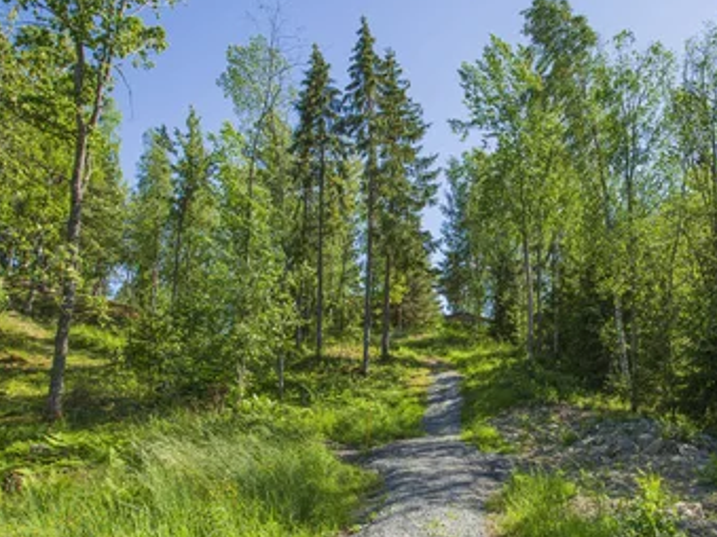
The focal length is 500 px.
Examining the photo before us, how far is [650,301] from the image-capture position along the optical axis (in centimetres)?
1177

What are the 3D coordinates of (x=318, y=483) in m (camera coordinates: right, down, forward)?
(-0.58, 3.47, 8.06)

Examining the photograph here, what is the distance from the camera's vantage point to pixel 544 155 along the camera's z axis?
16683 mm

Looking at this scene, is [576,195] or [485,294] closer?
[576,195]

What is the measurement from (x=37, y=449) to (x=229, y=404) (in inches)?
203

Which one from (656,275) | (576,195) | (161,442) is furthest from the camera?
(576,195)

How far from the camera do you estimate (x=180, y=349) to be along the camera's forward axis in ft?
52.1

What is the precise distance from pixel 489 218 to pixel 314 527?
17.3 metres

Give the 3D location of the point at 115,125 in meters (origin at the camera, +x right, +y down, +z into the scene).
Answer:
(-11.85, -7.06, 30.18)

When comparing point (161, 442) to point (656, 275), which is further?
point (656, 275)

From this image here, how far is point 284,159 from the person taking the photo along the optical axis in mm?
22101

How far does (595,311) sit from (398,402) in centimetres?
773

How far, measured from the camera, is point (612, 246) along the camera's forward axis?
1273 centimetres

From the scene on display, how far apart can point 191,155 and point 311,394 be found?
17.5 m

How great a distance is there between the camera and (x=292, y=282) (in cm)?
1604

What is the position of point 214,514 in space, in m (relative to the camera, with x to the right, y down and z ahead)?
(-1.60, 2.90, 6.07)

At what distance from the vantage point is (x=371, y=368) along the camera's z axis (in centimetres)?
2344

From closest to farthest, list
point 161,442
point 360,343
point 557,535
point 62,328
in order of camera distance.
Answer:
1. point 557,535
2. point 161,442
3. point 62,328
4. point 360,343

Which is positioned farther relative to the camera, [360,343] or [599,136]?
[360,343]

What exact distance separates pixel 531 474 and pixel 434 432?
18.6ft

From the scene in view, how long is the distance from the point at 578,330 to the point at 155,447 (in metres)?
14.4

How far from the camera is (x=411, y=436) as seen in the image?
520 inches

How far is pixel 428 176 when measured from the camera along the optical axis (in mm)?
28880
